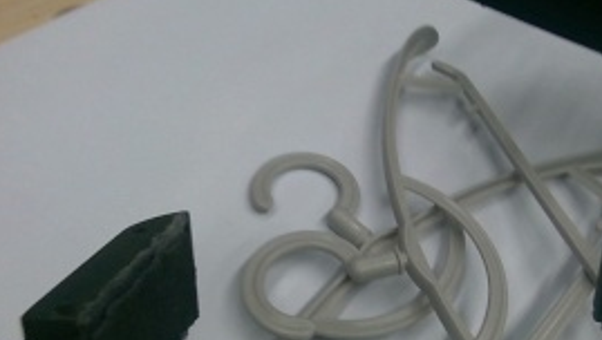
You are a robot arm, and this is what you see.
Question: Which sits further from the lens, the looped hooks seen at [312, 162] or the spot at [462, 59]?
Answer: The spot at [462, 59]

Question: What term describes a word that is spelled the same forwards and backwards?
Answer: A palindrome

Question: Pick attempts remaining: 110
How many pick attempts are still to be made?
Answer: There are 110 pick attempts remaining.

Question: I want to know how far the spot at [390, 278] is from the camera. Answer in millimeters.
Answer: About 265 mm

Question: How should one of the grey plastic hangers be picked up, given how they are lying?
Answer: Grip one hanger by an exposed part and lift it slowly, so that it can be freed from the overlapping pieces without bending.

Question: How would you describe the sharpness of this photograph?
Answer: Somewhat soft and grainy

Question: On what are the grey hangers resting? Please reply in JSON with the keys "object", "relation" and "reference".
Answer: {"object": "grey hangers", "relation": "on", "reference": "white surface"}

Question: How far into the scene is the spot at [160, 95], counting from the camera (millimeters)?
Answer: About 353 mm

